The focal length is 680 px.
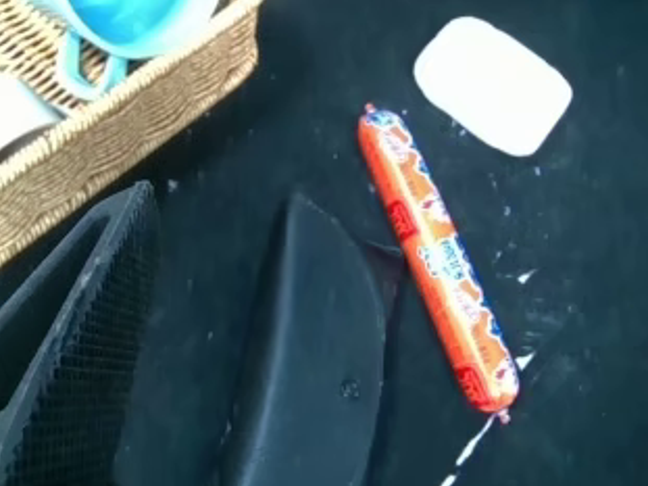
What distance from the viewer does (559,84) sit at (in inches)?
15.76

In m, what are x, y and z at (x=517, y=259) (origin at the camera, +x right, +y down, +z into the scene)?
(0.106, 0.009, 0.362)

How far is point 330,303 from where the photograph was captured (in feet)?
0.989

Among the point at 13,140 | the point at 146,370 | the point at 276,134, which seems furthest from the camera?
the point at 276,134

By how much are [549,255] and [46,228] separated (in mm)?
261

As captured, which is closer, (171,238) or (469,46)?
(171,238)

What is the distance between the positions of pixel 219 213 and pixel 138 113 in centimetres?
6.4

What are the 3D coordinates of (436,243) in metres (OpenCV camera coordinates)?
(0.056, 0.000, 0.332)

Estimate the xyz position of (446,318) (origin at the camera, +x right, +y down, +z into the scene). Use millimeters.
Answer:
(59, 36, 322)

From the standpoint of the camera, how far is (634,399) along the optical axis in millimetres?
343

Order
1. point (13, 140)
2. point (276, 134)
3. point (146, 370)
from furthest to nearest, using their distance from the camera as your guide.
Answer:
point (276, 134) > point (146, 370) > point (13, 140)

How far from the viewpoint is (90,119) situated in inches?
11.37

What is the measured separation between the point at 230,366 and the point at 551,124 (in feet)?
0.758

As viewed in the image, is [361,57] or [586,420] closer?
[586,420]

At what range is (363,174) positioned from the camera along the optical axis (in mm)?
367

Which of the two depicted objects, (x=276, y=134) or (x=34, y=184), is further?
(x=276, y=134)

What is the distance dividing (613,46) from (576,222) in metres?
0.134

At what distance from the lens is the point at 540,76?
0.398m

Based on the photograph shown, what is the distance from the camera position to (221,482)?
0.916 ft

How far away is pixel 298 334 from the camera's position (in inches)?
11.49

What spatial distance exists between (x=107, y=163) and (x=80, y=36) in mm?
60

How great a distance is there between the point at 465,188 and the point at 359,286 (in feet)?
0.334

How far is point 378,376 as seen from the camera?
0.989 ft
